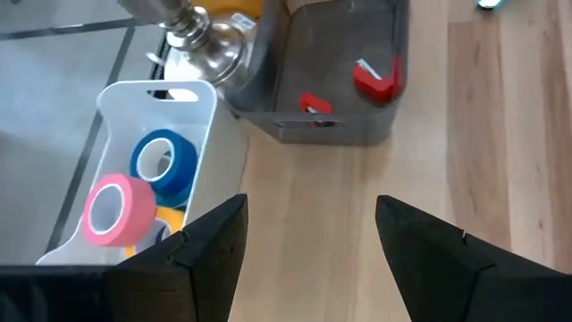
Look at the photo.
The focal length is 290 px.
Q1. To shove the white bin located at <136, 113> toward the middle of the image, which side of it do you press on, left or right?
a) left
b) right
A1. a

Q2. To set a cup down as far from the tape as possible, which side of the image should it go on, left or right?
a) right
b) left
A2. a

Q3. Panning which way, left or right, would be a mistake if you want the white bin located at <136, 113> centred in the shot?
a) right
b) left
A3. a

